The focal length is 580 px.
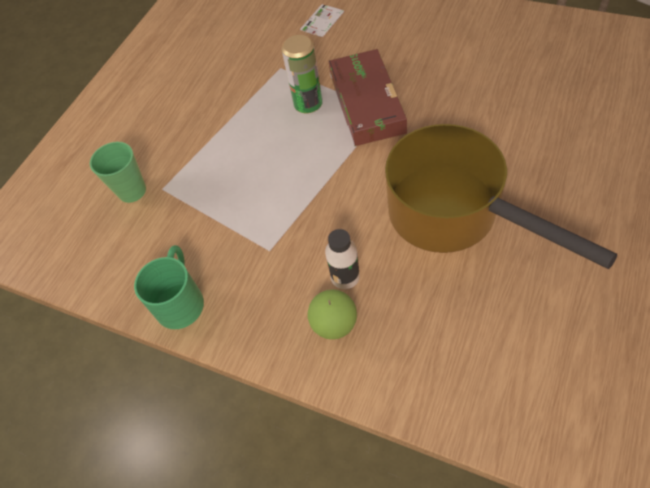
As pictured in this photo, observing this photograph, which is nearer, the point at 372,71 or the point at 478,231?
the point at 478,231

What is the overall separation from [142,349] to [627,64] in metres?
1.471

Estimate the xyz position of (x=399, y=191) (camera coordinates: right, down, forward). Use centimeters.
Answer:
(11.8, -8.3, 92.9)

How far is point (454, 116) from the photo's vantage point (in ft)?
3.294

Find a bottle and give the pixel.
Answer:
(342,259)

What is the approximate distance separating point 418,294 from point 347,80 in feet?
1.374

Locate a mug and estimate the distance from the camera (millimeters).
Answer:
(165,286), 873 millimeters

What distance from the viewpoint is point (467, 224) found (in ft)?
2.639

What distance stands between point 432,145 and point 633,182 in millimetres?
310

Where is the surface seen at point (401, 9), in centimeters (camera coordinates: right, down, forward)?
(15.4, -46.9, 116.9)

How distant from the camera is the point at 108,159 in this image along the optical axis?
958 millimetres

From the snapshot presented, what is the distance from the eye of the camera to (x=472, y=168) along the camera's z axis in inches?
36.27

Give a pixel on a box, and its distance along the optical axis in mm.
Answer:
(367,98), 998 mm

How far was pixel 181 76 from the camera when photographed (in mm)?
1137

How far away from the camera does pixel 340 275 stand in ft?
2.682

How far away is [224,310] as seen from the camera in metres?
0.856

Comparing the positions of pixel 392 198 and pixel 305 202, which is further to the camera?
pixel 305 202

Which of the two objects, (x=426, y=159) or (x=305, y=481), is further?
(x=305, y=481)

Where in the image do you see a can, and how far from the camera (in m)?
(302, 73), 0.961 m

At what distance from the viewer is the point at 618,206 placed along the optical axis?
87.4cm

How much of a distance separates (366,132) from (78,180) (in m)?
0.509
